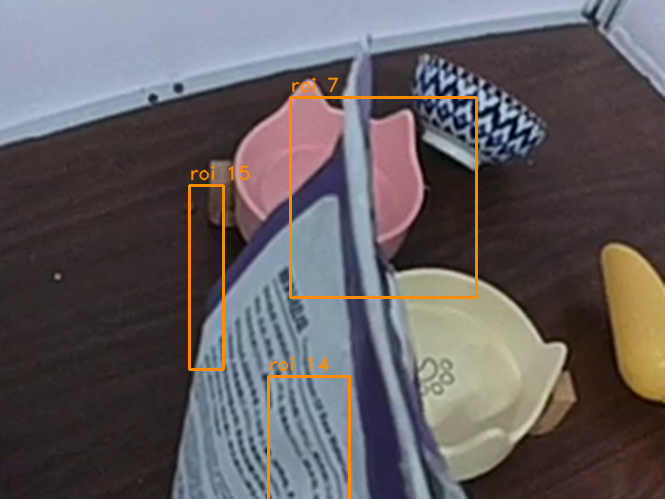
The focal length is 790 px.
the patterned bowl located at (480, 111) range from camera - 55 centimetres
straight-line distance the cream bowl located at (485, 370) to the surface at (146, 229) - 25 centimetres
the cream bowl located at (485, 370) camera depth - 48 centimetres
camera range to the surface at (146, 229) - 54 centimetres
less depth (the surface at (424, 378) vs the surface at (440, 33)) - the surface at (424, 378)
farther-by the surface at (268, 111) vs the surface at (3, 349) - 17 centimetres
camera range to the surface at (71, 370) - 46 centimetres
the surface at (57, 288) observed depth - 50 centimetres
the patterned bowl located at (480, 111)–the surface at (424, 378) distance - 20 centimetres
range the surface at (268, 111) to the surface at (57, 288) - 23 centimetres
